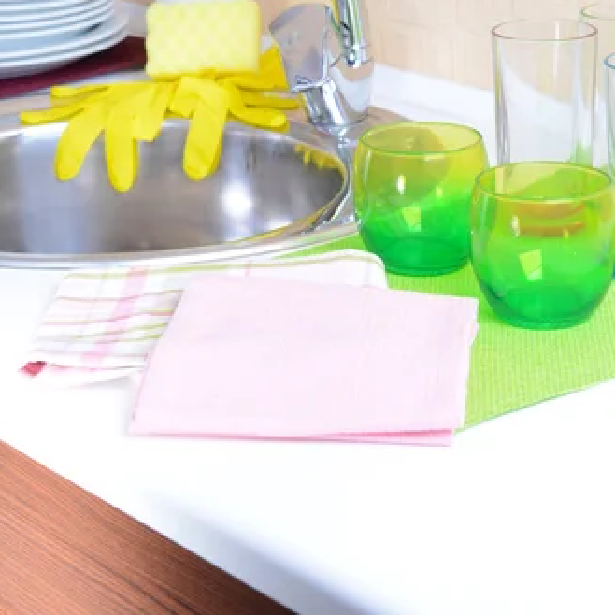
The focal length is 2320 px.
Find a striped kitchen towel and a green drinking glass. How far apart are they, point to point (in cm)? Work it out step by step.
Striped kitchen towel: pixel (146, 305), depth ~ 134.0 cm
Green drinking glass: pixel (417, 193), depth ~ 138.0 cm
Offset across the image ~ 17.1 cm
Depth offset = 138.0 - 134.0 = 4.0 cm
Total distance = sqrt(offset across the image**2 + depth offset**2) = sqrt(17.1**2 + 4.0**2) = 17.6 cm
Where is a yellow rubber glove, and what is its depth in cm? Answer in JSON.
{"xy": [150, 113], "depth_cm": 169.4}
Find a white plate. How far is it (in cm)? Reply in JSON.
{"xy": [23, 64], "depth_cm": 183.2}
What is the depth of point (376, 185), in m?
1.383
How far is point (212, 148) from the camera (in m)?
1.683
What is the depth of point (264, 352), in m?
1.259
